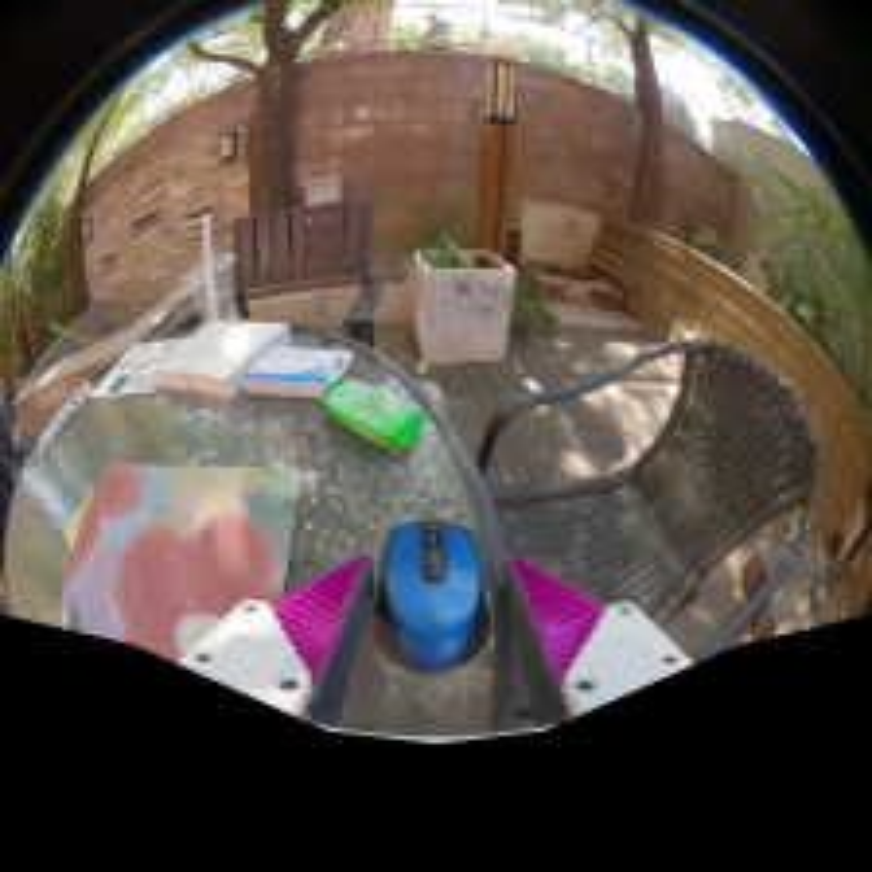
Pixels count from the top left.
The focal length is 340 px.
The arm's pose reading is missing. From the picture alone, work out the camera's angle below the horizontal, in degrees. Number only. 45
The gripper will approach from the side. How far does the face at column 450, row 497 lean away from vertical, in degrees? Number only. 90
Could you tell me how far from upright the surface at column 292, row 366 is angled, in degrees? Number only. 88
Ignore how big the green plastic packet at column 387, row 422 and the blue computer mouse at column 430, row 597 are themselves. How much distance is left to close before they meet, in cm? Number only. 8.2
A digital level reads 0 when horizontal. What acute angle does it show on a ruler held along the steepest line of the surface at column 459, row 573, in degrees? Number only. 11
